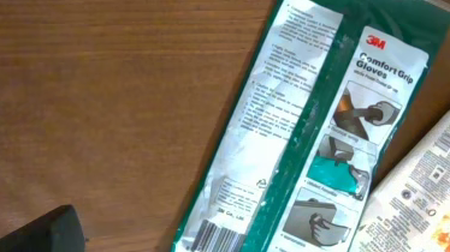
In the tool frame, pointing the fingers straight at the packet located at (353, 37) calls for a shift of 6 centimetres right and 3 centimetres down.
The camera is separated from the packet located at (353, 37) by 32 centimetres.
